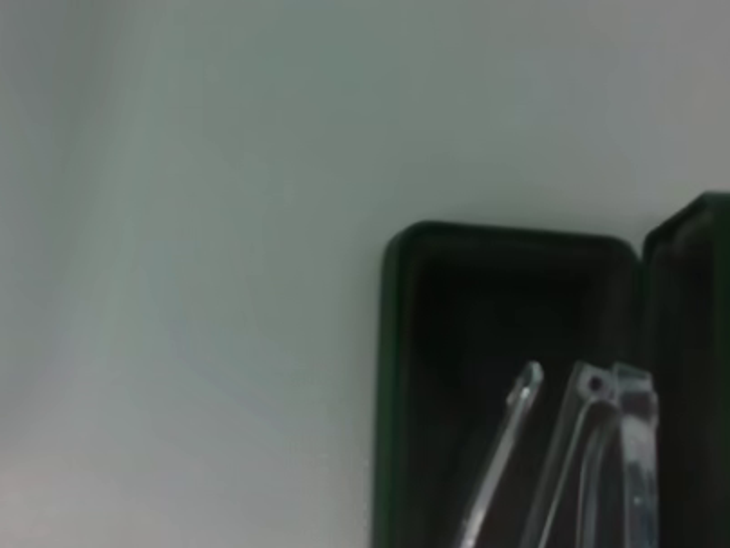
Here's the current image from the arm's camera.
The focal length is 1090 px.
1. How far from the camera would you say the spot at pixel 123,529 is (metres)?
0.250 m
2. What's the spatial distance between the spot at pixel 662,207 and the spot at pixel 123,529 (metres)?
0.164 m
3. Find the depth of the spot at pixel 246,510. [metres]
0.258 m
